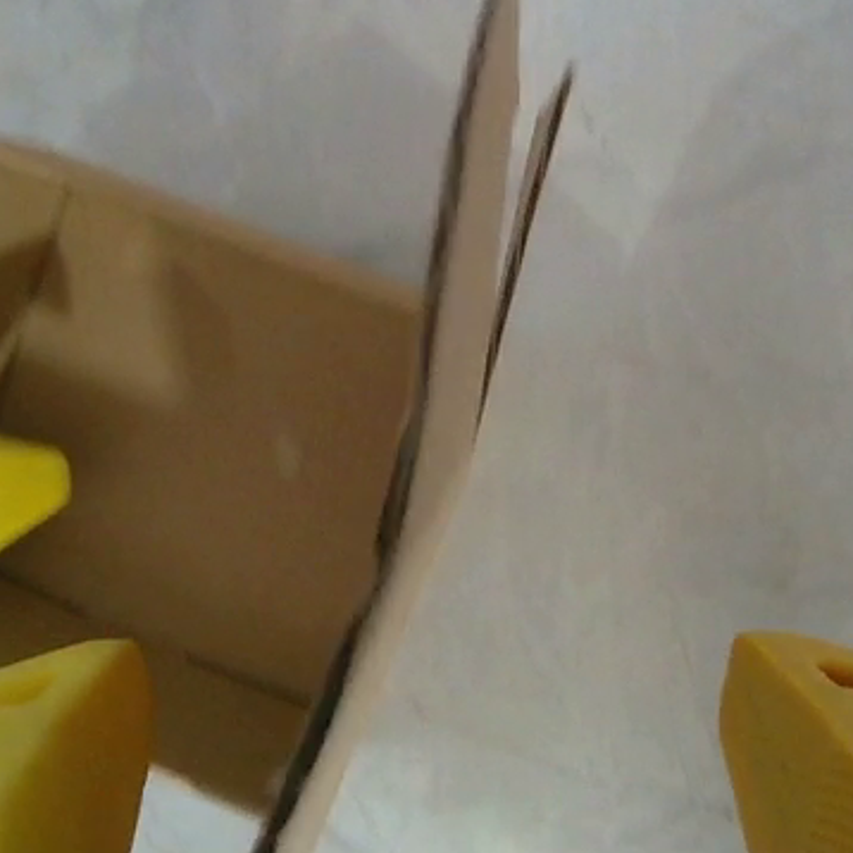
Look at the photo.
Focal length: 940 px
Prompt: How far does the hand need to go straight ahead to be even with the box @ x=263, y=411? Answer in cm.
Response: 20 cm

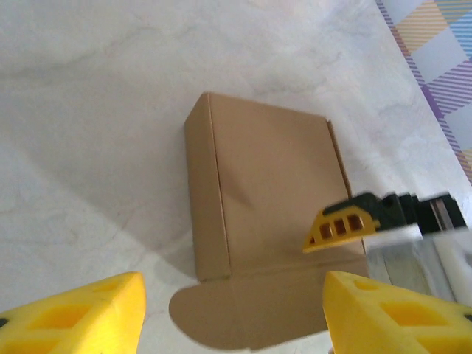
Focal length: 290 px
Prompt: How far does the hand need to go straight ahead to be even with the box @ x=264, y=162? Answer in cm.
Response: 16 cm

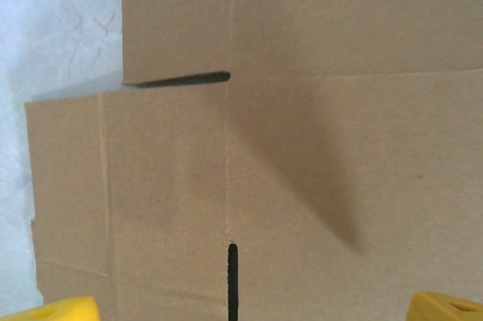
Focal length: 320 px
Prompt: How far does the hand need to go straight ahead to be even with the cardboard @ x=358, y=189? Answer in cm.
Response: 3 cm

